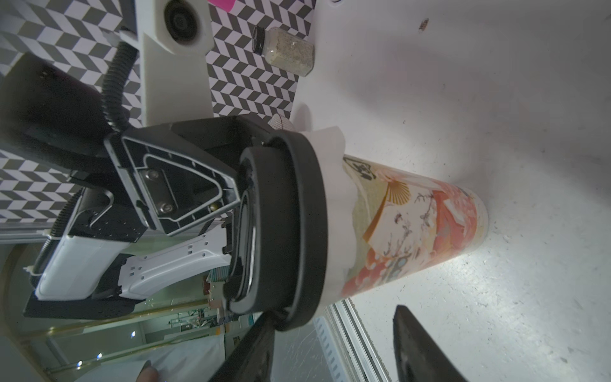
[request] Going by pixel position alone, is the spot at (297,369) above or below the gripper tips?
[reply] below
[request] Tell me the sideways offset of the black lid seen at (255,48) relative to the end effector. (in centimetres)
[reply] left 11.5
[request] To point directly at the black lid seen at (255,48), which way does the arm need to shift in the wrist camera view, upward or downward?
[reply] up
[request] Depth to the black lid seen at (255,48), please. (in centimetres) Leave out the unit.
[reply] 37.8
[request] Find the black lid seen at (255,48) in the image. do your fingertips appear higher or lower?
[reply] lower
